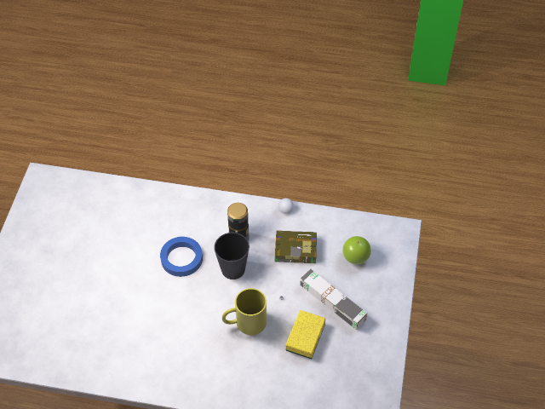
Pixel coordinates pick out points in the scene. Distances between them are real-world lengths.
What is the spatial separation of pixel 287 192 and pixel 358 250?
3.657 ft

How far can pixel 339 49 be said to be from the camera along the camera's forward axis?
398.8 centimetres

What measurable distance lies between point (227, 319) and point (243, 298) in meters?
0.080

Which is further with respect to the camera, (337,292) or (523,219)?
(523,219)

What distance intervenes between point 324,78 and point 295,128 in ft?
0.959

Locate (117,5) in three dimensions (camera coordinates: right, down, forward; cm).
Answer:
(-67.8, -86.7, 415.0)

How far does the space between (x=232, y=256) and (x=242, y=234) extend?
0.065 meters

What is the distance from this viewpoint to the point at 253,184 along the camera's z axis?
3577mm

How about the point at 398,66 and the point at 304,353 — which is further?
the point at 398,66

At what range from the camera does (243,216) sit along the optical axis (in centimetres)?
244.5

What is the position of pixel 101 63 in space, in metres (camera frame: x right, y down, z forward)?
(-0.708, -0.584, 3.946)

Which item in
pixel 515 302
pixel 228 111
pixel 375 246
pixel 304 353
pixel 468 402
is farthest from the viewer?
pixel 228 111

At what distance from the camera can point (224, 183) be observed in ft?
11.743

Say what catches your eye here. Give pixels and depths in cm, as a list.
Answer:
- ball (285,205): 257.8 cm
- sponge (305,334): 235.7 cm

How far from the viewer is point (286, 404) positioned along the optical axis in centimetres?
228.3

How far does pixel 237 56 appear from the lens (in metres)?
3.967

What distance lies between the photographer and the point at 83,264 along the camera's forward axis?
2516mm

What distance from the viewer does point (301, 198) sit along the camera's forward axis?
139.32 inches
